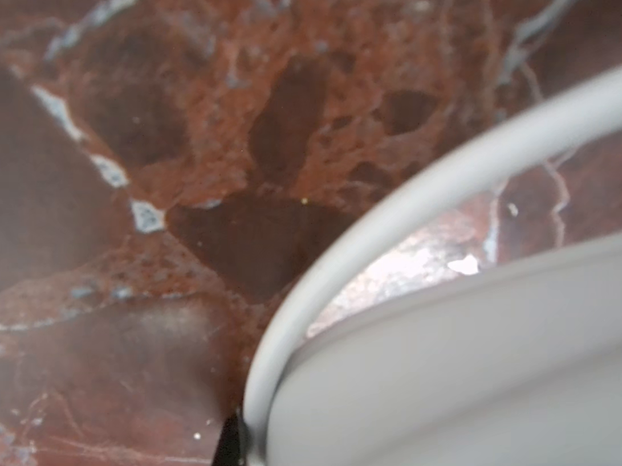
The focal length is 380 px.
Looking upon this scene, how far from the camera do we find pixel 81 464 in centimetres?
9.8

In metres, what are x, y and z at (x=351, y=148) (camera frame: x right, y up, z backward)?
(0.006, 0.013, -0.064)

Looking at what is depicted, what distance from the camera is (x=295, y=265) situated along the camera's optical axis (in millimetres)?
74

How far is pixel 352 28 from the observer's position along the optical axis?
0.06m

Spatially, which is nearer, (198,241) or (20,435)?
(198,241)

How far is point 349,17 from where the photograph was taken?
54mm

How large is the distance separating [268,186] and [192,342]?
0.04 meters

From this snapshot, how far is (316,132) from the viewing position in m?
0.06

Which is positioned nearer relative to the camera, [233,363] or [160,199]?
[160,199]

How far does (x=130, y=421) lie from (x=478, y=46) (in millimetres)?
103

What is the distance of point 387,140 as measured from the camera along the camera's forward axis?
0.06 metres

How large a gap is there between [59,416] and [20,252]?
0.152 feet

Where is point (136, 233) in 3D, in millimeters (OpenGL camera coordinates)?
(-31, 0, -65)

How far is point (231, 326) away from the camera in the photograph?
80 millimetres

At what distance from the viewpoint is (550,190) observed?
0.07m

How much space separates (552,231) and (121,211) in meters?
0.08
